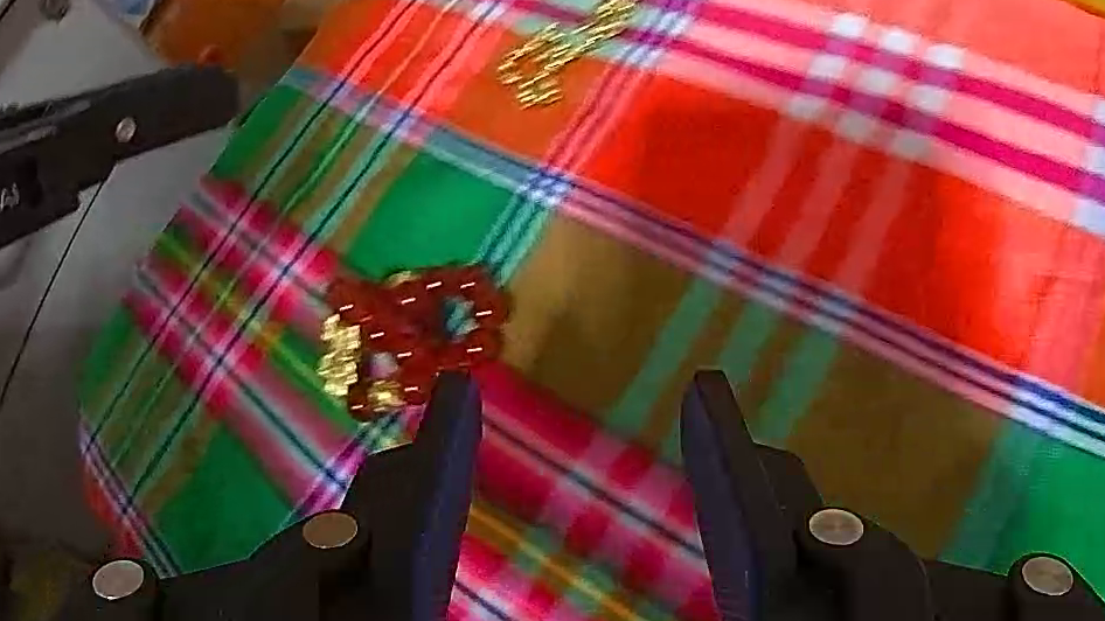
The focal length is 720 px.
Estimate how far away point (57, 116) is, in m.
0.135
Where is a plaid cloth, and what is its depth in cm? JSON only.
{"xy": [1037, 279], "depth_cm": 14.4}
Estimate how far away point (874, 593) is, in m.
0.063
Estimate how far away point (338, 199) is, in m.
0.224
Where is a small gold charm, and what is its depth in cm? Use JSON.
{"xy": [532, 69], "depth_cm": 22.7}
